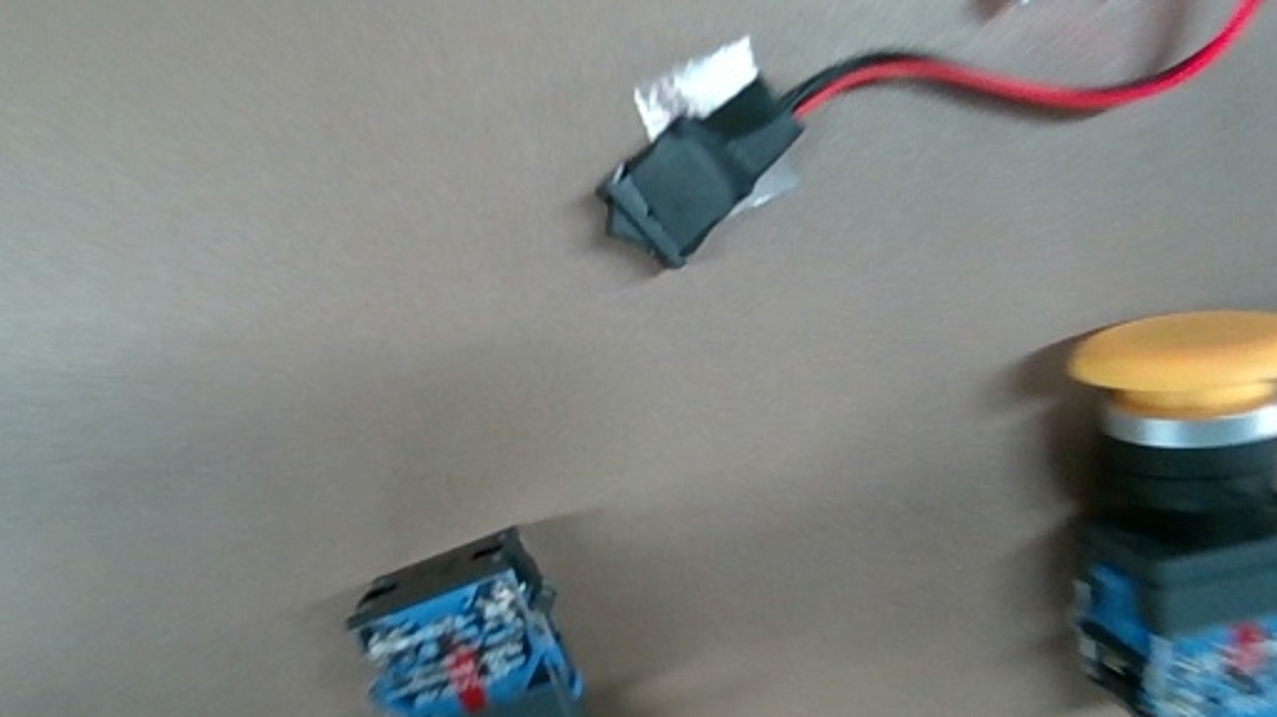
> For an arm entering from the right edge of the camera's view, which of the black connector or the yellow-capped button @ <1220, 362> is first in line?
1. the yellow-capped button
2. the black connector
1. the yellow-capped button
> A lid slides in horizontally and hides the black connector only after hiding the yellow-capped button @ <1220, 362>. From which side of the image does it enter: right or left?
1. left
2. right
2. right
